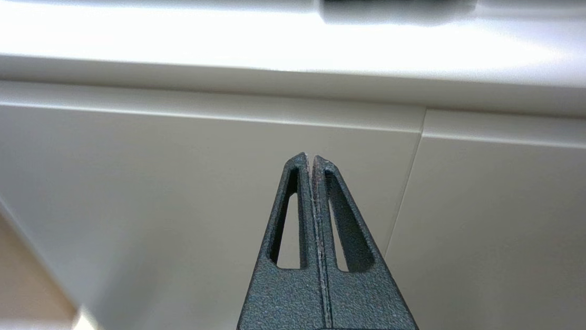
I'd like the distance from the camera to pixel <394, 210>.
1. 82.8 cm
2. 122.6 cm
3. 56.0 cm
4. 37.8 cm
4. 37.8 cm
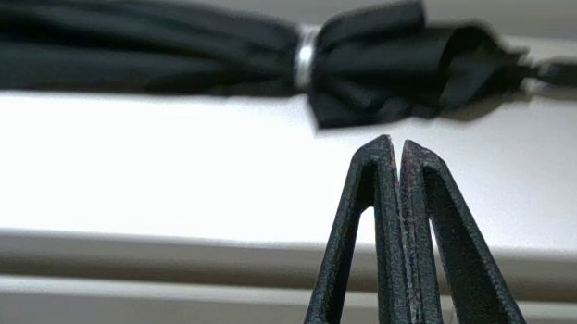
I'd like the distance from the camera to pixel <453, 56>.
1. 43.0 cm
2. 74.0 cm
1. 43.0 cm
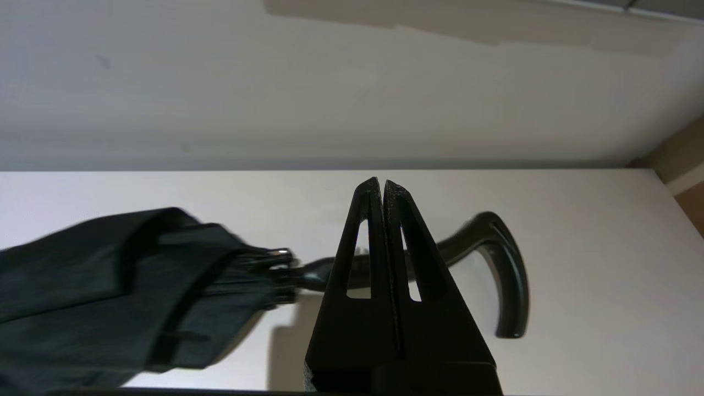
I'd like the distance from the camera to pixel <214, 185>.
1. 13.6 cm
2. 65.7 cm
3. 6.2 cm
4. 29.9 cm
4. 29.9 cm
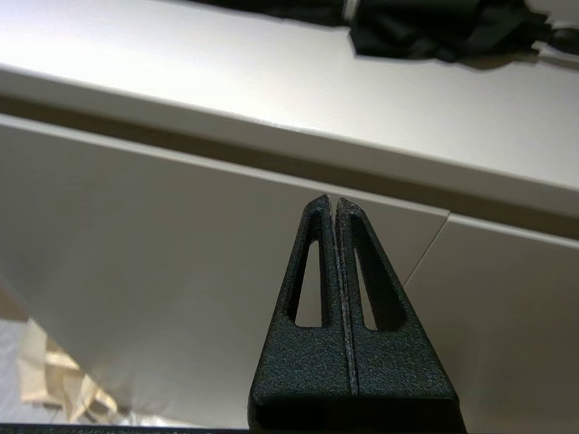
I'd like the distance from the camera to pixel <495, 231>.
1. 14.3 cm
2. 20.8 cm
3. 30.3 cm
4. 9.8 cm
3. 30.3 cm
